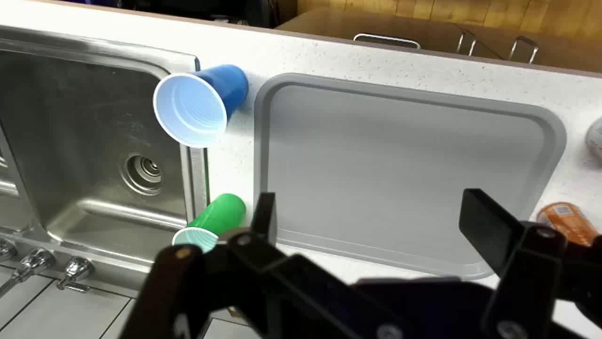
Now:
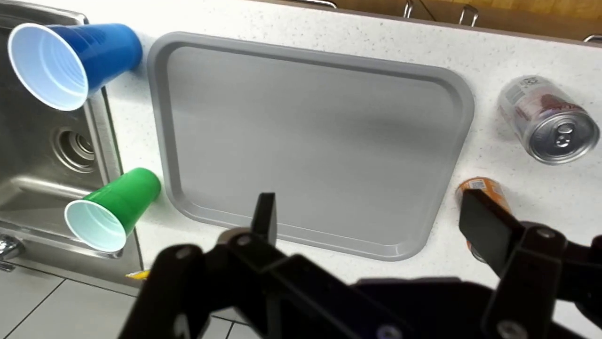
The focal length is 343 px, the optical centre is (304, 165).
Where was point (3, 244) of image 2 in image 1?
[75, 266]
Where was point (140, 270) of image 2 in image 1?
hidden
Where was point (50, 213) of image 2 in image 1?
[117, 234]
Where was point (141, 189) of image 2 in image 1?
[233, 214]
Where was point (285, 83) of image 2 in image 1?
[385, 118]
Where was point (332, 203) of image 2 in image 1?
[415, 226]
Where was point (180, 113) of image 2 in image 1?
[278, 144]
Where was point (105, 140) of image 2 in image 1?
[197, 168]
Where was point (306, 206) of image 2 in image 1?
[389, 229]
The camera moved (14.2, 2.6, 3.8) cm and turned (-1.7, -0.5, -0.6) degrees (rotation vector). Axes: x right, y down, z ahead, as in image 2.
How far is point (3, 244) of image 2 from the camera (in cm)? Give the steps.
Match in image 1: (75, 266)
Lens distortion: small
Corrected for the turn = (75, 266) rotated by (1.7, 0.5, 0.6) degrees = (80, 252)
Shift in x = 80 - 3 = 77 px
Pixels from centre = 80 - 304 = -224 px
Depth = (focal length * move right - pixels from centre * move ahead) / shift = (343 * 14.2 - (-224) * 3.8) / 77 = (4870.6 - (-851.2)) / 77 = 5721.8 / 77 = 74.3 cm
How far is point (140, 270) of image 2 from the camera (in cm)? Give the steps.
Match in image 1: hidden, so can't triangulate
Depth by eye: about 70.9 cm
